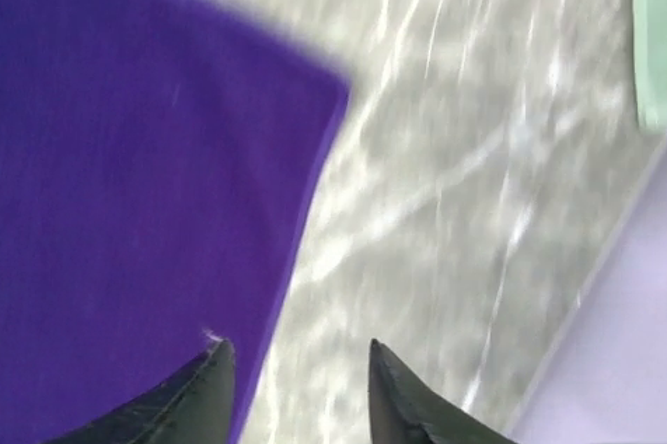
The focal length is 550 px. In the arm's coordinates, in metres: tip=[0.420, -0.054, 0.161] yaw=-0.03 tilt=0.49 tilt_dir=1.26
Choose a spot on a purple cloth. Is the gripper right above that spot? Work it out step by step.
Purple cloth: pixel (93, 151)
Spot straight below the gripper: (269, 211)
Offset right in the picture ≈ -0.083 m
Offset up in the picture ≈ 0.033 m
Picture right, in the arm's axes = (cos(yaw), sin(yaw)) = (cos(-0.03), sin(-0.03)) = (1.000, -0.030)
Picture up, in the arm's axes = (-sin(yaw), cos(yaw)) = (0.030, 1.000)
Move = offset right × picture right + offset up × picture up = -0.083 × (1.000, -0.030) + 0.033 × (0.030, 1.000) = (-0.082, 0.035) m
New position = tip + move = (0.420, -0.054) + (-0.082, 0.035) = (0.338, -0.019) m
Distance to move = √((-0.082)² + 0.035²) = 0.089 m
Lined up (within 0.02 m)? 0.089 ≥ 0.02, so no
